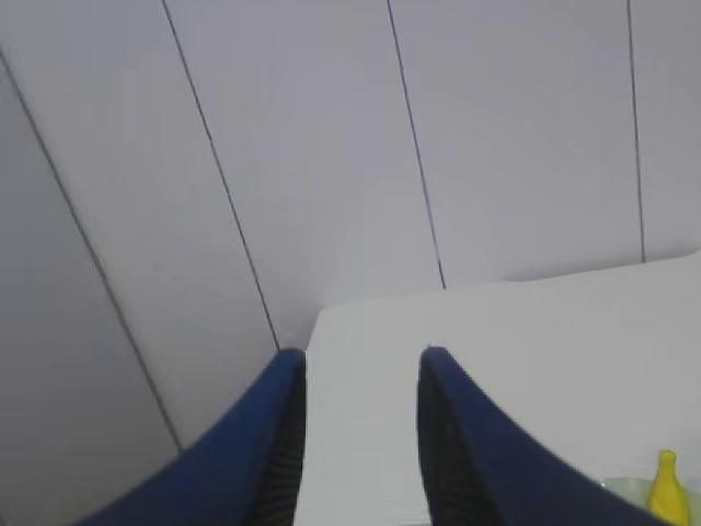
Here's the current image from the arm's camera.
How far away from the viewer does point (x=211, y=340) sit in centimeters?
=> 125.5
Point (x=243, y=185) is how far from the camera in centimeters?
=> 110.1
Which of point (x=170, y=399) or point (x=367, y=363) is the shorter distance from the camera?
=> point (x=367, y=363)
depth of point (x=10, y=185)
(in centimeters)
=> 102.3
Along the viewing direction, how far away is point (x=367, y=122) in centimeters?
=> 102.6
